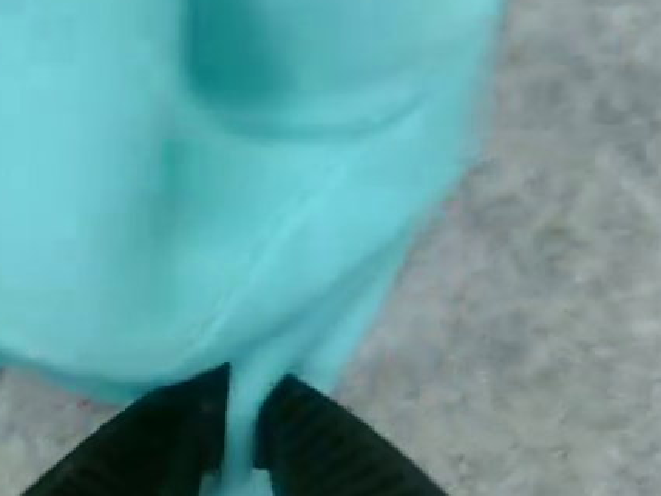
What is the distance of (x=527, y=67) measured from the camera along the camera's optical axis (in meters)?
0.127

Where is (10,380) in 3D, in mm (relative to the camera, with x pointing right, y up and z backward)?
(-52, -22, -110)

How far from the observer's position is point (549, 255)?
0.140 m

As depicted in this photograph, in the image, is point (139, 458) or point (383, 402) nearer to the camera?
point (139, 458)

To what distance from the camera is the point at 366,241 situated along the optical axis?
4.62 inches

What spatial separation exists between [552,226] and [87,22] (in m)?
0.091

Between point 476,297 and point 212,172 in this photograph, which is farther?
point 476,297

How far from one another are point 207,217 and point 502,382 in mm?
73

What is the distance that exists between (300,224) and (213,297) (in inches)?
0.72

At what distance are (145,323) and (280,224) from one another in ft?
0.089

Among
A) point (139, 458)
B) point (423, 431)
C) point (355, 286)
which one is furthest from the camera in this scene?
point (423, 431)

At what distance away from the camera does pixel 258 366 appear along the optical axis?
0.118m

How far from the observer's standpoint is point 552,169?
0.443ft

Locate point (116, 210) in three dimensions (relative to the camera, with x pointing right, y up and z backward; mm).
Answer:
(-32, 6, -104)

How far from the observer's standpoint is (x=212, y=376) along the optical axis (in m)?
0.117

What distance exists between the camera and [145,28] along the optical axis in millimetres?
100

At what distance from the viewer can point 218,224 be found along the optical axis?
111 millimetres

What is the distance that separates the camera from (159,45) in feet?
0.334

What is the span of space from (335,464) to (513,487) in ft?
0.236

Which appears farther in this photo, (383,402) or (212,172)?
(383,402)

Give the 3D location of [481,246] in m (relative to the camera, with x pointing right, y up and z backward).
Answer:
(0.028, 0.000, -0.135)

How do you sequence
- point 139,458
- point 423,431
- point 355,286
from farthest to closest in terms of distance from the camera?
point 423,431
point 355,286
point 139,458

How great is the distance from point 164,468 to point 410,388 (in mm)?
58
